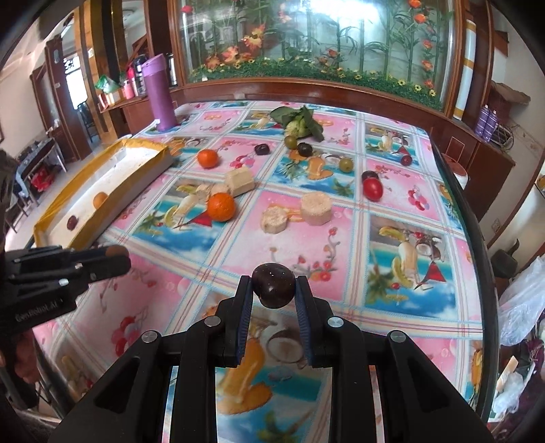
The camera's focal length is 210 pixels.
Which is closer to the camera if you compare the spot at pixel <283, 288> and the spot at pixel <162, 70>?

spot at pixel <283, 288>

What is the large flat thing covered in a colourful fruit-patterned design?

It is a table with a patterned covering.

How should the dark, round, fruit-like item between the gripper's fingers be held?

Gently, without squeezing hard

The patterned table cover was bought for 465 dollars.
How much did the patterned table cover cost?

465 dollars

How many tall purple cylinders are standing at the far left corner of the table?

One

